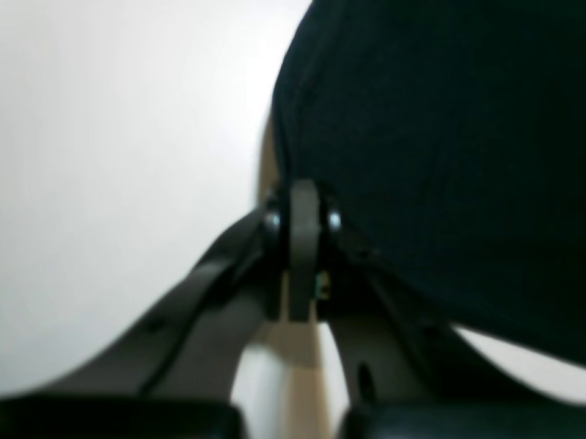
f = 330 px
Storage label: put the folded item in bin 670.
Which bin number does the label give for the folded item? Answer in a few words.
Bin 670
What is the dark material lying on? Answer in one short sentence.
It is lying on a pale, plain surface.
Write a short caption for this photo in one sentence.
A robot gripper reaches the edge of a dark piece of cloth on a light surface.
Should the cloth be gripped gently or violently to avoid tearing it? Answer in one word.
Gently
Is the T-shirt at (476, 153) nearer than 300mm to the camera or not? Return a boolean.
True
Along the viewing direction, how far away is the spot at pixel (456, 219) in mm?
174mm or so.
